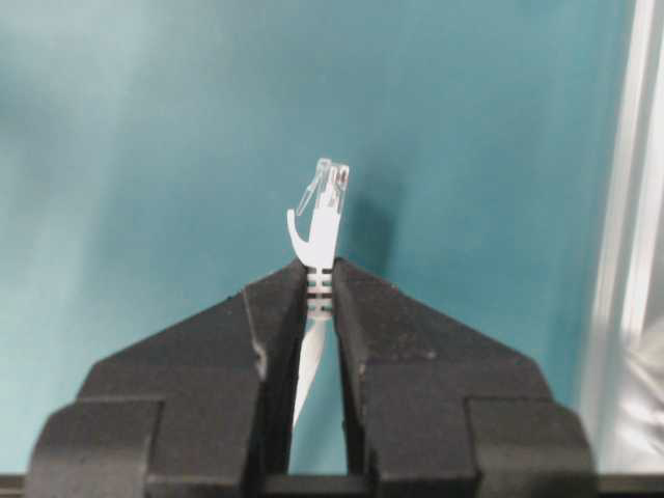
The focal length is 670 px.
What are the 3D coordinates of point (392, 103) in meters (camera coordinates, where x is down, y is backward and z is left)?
(-0.043, -0.186, -0.018)

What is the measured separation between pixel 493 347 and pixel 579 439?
2.1cm

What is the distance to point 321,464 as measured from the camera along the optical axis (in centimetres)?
18.3

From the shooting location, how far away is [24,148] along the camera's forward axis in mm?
191

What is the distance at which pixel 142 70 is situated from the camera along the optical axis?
190 millimetres

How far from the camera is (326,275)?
15.8 centimetres

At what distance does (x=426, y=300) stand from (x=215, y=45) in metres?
0.09

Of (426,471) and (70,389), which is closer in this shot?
(426,471)

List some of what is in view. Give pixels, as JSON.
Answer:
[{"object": "cable", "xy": [323, 223]}]

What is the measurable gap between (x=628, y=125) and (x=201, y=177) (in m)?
0.12

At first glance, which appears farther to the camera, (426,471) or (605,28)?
(605,28)

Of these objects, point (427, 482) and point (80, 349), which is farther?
point (80, 349)

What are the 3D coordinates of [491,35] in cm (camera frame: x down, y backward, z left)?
(-6.1, -18.5, -4.5)

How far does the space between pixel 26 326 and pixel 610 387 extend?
161 mm

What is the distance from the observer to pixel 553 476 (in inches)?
2.78

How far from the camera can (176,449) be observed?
0.231 ft

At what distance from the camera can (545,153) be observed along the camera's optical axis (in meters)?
0.18

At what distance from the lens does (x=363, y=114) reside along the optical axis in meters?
0.19
